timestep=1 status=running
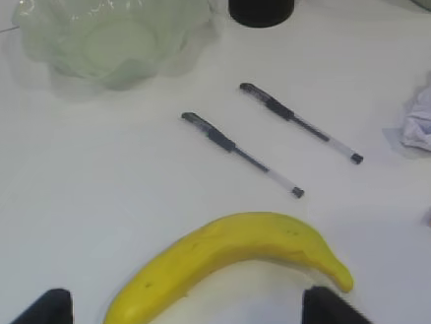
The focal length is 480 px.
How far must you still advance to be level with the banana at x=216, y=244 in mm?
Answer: 242 mm
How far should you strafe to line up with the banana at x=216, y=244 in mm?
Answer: right 28 mm
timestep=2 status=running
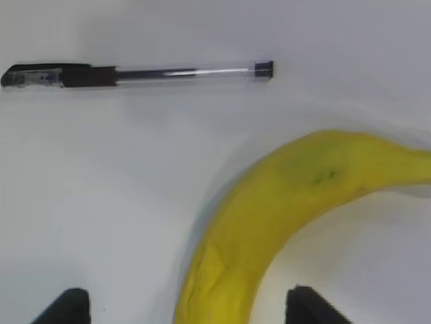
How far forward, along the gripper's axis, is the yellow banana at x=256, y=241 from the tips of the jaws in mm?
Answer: 86 mm
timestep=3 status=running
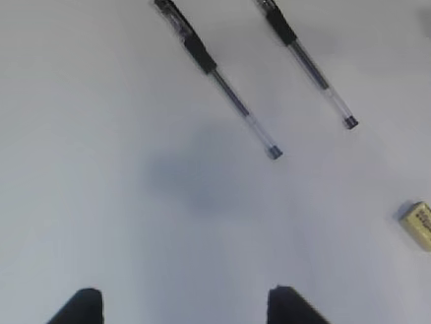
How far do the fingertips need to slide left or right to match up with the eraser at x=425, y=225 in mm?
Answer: right 183 mm
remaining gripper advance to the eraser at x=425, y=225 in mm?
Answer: 234 mm
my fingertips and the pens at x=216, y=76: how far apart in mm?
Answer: 277 mm
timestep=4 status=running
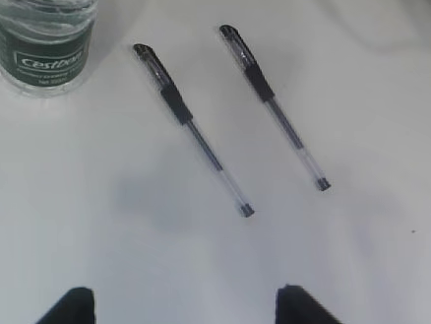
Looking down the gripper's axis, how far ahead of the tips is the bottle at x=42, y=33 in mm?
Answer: 165 mm
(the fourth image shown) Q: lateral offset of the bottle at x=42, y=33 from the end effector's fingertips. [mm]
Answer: left 73 mm
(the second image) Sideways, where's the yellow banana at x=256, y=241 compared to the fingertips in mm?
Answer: right 31 mm
